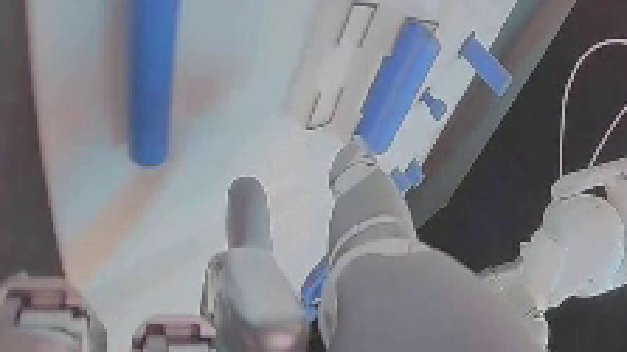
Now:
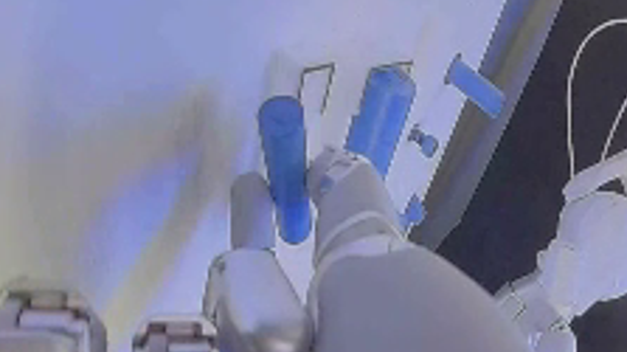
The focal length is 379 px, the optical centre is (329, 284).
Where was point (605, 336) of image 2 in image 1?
[575, 333]
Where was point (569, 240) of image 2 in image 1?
[552, 235]
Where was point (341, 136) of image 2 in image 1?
[371, 73]
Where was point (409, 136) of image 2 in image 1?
[421, 97]
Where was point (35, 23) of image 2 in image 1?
out of view
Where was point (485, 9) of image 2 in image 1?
out of view
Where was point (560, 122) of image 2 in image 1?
[555, 123]
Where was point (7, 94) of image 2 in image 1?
out of view
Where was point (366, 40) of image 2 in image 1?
out of view
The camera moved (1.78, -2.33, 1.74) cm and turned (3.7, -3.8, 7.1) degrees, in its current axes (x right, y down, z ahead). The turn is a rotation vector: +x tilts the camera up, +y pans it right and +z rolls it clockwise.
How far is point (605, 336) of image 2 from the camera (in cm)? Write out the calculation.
In image 1: (575, 333)
Lens distortion: too large to triangulate
Estimated depth: about 80.1 cm
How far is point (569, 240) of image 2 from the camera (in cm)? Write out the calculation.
In image 1: (552, 235)
Lens distortion: too large to triangulate
Estimated depth: about 32.5 cm
